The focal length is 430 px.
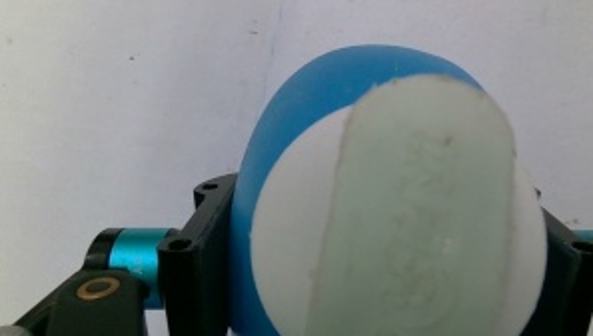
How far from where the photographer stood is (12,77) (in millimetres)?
260

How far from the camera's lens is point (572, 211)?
22.3cm

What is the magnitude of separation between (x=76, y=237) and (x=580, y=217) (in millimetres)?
278

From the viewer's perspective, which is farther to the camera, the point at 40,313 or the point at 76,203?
the point at 76,203

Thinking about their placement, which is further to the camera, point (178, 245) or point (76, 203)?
point (76, 203)

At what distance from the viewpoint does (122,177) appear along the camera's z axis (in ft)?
0.816

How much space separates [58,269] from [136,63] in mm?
124

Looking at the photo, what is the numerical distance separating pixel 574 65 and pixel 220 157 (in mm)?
200

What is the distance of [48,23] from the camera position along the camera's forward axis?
0.261m

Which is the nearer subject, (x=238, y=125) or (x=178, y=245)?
(x=178, y=245)

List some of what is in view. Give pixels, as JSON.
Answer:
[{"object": "bottle", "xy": [300, 125]}, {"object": "cap", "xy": [400, 247]}]

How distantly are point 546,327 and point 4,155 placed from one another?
280mm

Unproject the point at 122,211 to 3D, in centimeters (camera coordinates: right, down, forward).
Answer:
(-9.7, 2.4, 24.8)

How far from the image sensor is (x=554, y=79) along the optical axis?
23.0cm

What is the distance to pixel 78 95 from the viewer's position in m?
0.254

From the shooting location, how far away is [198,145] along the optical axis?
245 mm

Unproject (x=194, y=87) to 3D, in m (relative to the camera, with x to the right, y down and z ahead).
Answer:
(-0.056, -0.045, 0.248)

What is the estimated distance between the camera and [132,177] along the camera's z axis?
248 millimetres
